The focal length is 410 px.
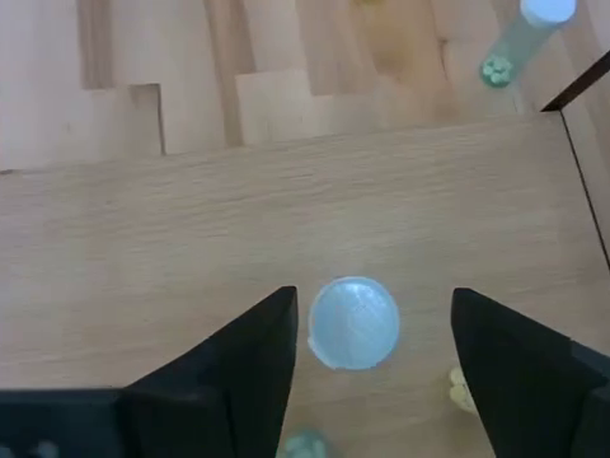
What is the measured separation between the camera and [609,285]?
182 mm

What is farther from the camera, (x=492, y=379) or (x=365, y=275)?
(x=365, y=275)

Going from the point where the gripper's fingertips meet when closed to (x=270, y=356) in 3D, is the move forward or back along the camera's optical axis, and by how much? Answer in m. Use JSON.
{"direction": "back", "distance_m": 0.030}

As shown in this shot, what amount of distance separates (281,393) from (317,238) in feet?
0.336

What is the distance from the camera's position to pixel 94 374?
16.8 centimetres

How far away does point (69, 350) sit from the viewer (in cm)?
17.0

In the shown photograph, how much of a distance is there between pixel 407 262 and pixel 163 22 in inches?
8.19

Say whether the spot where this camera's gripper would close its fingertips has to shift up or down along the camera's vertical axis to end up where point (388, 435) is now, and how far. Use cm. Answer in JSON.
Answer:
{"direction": "down", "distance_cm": 6.5}

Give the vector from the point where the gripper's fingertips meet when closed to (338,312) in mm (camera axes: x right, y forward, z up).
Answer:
(-10, 6, -3)

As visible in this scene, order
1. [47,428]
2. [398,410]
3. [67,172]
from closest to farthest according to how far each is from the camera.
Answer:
[47,428] < [398,410] < [67,172]

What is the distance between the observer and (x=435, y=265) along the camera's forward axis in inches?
7.17

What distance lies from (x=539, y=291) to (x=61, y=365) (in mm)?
205

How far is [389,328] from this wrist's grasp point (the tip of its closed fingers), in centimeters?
1.1

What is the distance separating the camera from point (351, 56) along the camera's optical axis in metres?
0.258

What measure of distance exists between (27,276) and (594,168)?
1.014ft

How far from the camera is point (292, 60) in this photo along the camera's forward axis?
255mm

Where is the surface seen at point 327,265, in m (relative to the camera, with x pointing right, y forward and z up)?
(0.010, 0.181, -0.016)

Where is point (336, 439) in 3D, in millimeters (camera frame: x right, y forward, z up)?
(13, 164, -85)

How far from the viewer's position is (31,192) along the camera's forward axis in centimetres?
18.5

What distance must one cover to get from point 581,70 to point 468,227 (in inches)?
6.69

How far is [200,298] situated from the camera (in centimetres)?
17.6

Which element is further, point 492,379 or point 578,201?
point 578,201

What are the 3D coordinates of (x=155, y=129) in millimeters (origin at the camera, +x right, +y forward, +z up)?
(-84, 242, 57)

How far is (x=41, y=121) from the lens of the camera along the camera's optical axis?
0.791 ft

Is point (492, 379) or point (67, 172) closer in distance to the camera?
point (492, 379)

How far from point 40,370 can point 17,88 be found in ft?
0.545

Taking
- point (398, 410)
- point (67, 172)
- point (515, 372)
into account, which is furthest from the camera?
point (67, 172)
